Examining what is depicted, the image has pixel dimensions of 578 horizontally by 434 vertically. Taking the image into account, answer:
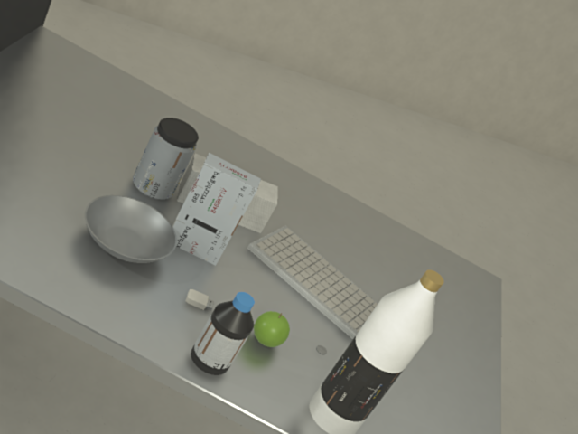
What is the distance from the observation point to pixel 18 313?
2151mm

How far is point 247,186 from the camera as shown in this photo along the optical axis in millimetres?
1493

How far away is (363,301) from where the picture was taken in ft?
5.51

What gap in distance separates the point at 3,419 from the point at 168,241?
0.67 metres

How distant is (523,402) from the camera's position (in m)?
2.83

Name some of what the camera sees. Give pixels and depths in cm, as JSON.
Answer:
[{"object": "keyboard", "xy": [315, 279], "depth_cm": 166.4}, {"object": "jar", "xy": [165, 158], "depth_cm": 160.2}]

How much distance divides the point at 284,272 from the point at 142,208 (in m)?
0.29

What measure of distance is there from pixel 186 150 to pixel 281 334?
0.39m

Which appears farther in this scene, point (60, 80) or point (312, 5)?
point (312, 5)

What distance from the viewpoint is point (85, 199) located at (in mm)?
1563

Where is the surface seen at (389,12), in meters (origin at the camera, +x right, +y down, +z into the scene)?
(0.446, -0.905, 3.939)

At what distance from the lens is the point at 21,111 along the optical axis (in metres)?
1.68

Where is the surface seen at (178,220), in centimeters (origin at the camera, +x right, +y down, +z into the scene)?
(-19.2, 0.5, 154.7)

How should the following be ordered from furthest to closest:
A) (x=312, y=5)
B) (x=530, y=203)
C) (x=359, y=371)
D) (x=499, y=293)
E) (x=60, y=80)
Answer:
(x=530, y=203), (x=312, y=5), (x=499, y=293), (x=60, y=80), (x=359, y=371)

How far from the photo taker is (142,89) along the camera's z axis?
1958 mm

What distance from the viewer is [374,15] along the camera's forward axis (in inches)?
154.91

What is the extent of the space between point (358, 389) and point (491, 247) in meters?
2.35

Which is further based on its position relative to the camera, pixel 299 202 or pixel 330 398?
pixel 299 202
